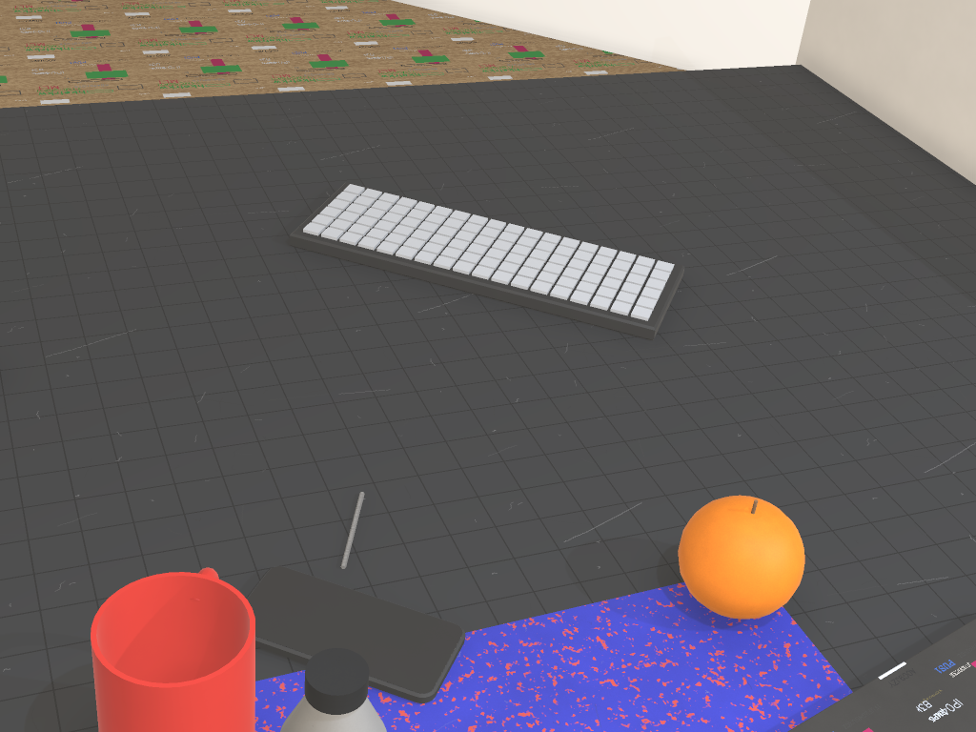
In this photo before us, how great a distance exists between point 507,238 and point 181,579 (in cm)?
63.4

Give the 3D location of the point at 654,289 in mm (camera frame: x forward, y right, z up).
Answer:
(1243, 154, 71)

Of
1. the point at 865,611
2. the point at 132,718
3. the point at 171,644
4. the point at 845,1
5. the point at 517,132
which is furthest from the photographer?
the point at 845,1

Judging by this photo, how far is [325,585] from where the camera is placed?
88.4 cm

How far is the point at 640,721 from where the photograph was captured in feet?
2.704

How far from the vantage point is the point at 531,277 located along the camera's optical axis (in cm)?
123.9

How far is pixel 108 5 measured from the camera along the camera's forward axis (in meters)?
4.122

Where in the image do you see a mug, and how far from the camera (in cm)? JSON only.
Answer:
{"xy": [172, 649], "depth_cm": 77.0}

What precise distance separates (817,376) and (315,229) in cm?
48.4

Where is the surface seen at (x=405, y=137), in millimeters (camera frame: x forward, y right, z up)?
(1510, -93, 257)

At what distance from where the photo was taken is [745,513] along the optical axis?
0.882 metres

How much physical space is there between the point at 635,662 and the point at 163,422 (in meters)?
0.408

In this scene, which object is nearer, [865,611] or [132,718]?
[132,718]

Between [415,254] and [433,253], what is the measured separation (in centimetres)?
1.7

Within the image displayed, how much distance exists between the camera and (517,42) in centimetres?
421.1

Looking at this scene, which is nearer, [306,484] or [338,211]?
[306,484]

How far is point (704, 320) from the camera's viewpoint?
1.238m

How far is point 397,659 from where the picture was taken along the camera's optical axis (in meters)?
0.836
